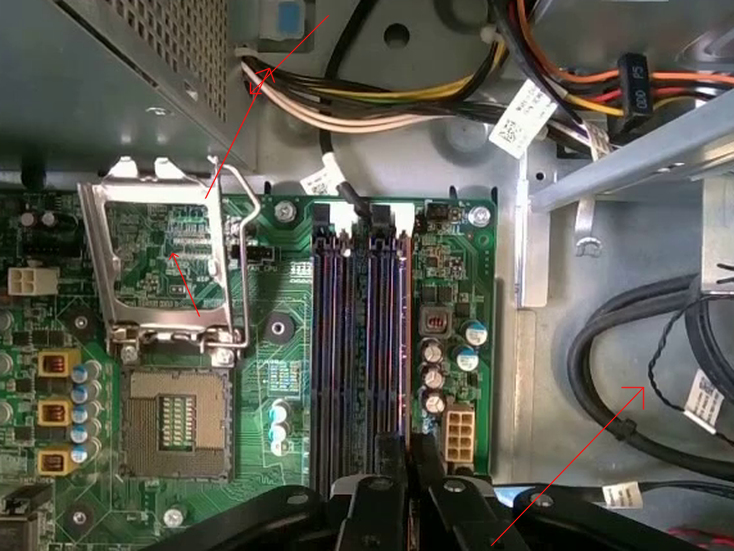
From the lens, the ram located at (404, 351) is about 18 cm away.
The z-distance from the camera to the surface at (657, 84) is 17 cm.
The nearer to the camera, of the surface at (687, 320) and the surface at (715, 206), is the surface at (715, 206).
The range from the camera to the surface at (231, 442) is 19 cm.
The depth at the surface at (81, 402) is 18 cm.
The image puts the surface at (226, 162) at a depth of 17 cm.
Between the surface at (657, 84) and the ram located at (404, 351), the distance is 13 cm.
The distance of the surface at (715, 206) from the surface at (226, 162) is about 15 cm.
